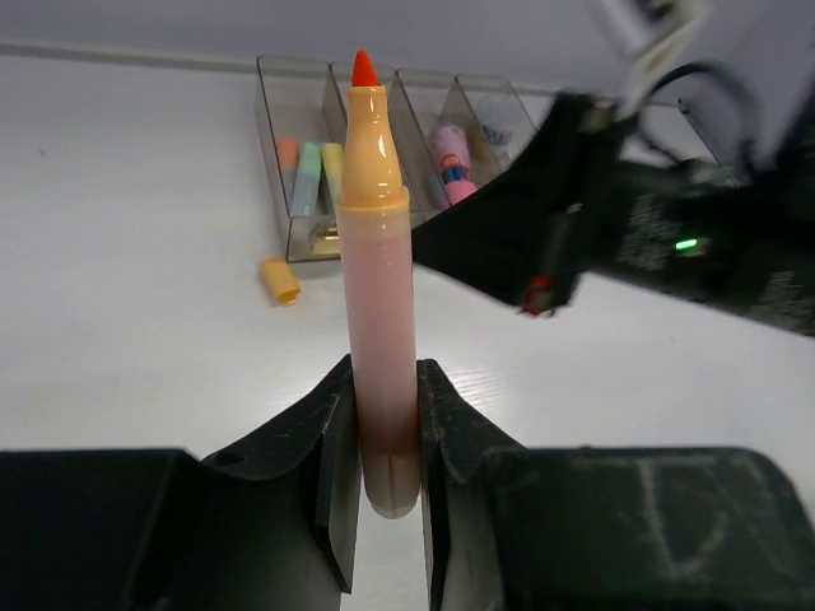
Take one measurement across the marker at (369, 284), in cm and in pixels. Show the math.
True size ≈ 1.3 cm
Edge pixels: (344, 286), (411, 282)
Apparent size = sqrt((411 - 344)^2 + (286 - 282)^2) = 67 px
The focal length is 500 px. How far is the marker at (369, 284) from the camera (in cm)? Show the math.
Depth = focal length * true size / apparent size = 500 * 1.3 / 67 = 9.7 cm
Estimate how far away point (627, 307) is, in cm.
56.4
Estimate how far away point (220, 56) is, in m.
0.594
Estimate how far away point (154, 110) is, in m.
0.511
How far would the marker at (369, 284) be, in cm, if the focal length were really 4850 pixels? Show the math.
Depth = focal length * true size / apparent size = 4850 * 1.3 / 67 = 94.1 cm
